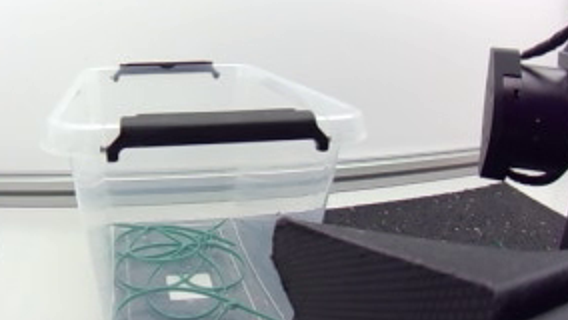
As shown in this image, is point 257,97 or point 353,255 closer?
point 353,255

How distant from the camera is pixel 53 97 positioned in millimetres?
547

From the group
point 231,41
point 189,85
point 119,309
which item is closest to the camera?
point 119,309

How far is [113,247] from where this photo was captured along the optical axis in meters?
0.251

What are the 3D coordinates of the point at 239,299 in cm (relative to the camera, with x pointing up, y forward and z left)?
(-9.5, 30.1, 2.6)

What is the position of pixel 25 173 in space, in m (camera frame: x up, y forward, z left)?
(-0.025, 0.558, 0.357)

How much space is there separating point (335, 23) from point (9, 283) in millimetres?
550

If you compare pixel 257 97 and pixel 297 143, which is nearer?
pixel 297 143

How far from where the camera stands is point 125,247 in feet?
0.833

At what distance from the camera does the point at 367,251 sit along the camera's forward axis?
7.5cm

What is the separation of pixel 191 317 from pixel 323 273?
0.769 ft

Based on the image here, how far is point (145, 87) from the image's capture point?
47.6 centimetres

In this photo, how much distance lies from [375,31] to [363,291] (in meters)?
0.657

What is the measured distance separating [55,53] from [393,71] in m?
0.514

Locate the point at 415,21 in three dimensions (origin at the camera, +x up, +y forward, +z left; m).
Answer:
(0.213, 0.701, -0.226)

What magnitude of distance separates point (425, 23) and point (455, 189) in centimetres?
26.7

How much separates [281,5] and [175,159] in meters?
0.442

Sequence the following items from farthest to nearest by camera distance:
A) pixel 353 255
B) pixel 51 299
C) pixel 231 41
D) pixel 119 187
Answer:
1. pixel 231 41
2. pixel 51 299
3. pixel 119 187
4. pixel 353 255

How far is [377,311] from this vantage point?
71 millimetres

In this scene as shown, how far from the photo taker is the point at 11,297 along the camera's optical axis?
34.3 cm

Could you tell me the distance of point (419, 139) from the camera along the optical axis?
0.767 m

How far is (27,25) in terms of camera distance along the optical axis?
50.7cm

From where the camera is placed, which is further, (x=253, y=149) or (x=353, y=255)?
(x=253, y=149)
